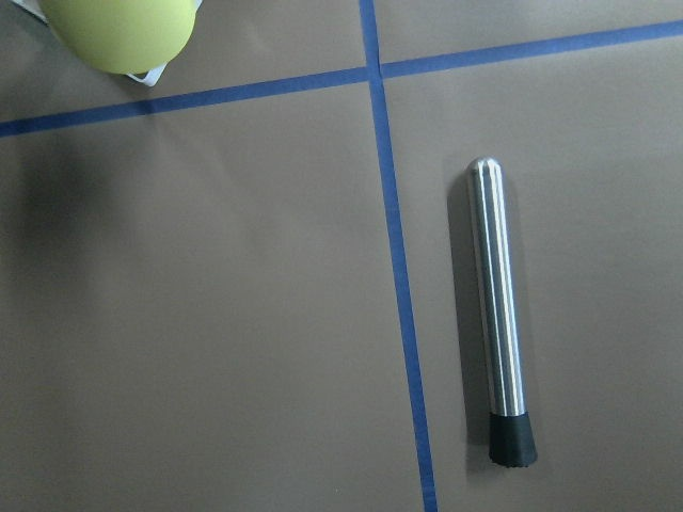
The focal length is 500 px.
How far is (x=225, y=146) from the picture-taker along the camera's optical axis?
34.4 cm

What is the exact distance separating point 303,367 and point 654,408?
252 mm

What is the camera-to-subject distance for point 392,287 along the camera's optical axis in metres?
0.350

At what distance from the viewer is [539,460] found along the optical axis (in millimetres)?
358

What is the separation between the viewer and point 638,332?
347 mm

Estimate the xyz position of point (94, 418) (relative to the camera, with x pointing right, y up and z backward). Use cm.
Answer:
(-18.2, -11.8, -36.5)

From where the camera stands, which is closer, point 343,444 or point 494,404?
point 494,404

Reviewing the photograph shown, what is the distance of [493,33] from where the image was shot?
1.088 feet

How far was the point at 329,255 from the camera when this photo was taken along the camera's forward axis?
0.349 m

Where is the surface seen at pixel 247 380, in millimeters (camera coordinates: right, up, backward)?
(-69, -88, -359)

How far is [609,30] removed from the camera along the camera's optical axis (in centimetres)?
32.9

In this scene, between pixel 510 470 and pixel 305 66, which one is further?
pixel 510 470

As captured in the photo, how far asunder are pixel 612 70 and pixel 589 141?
1.90 inches

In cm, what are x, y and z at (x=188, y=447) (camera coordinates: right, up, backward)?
(-11.3, -13.9, -36.5)

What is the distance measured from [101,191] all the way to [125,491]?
222mm

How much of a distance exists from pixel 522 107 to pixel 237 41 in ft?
0.650

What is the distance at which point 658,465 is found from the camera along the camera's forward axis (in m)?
0.356

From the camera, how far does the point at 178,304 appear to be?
1.166ft

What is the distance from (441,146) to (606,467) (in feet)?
0.851

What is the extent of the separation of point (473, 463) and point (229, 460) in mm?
178
